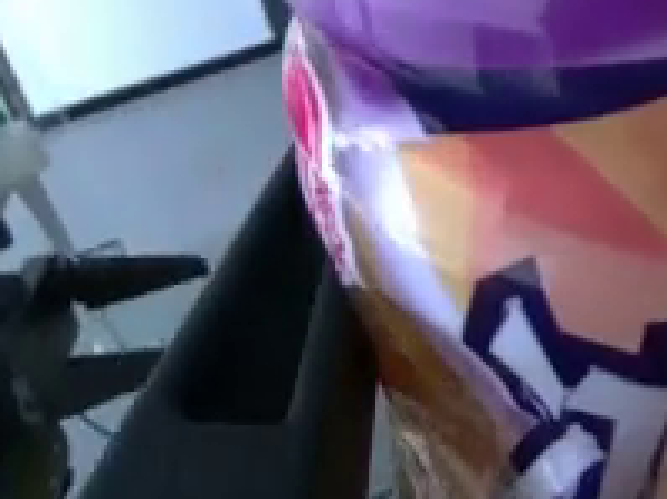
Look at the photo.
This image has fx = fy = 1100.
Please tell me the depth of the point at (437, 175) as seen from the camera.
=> 7.7 centimetres.
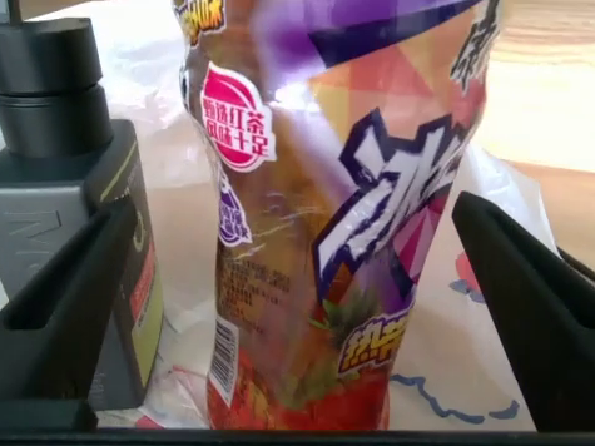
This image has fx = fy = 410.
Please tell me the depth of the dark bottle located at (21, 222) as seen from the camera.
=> 13.3 centimetres.
